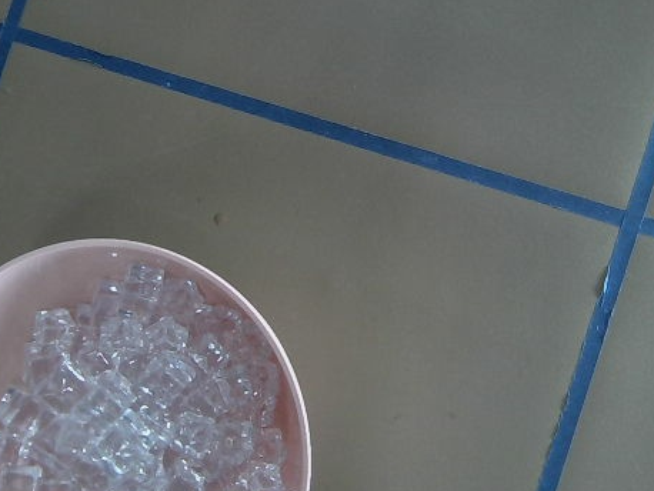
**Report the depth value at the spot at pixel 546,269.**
387mm

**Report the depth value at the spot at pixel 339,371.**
399mm

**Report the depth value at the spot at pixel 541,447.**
387mm

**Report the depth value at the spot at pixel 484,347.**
390mm

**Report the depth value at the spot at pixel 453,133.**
391mm

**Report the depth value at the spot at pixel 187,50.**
407mm

